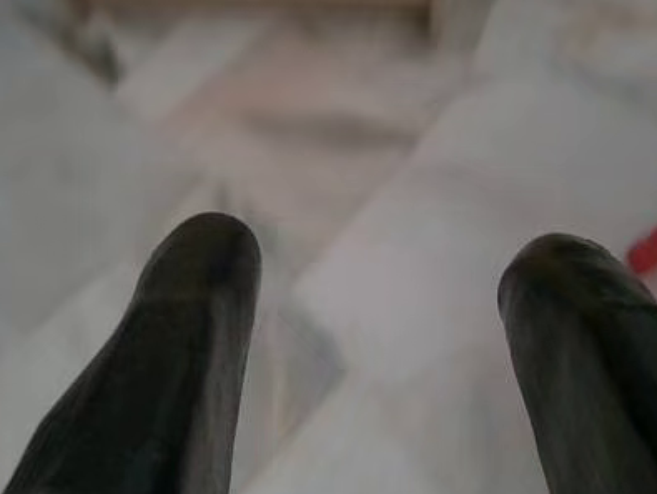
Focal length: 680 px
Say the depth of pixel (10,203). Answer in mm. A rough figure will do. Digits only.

905

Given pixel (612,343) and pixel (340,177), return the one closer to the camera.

pixel (612,343)

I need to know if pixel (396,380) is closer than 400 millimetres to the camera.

no

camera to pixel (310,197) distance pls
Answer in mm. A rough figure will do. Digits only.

880

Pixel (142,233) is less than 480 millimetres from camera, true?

no

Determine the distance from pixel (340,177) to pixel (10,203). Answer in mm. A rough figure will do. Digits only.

443

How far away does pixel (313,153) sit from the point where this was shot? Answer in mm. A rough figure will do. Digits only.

910

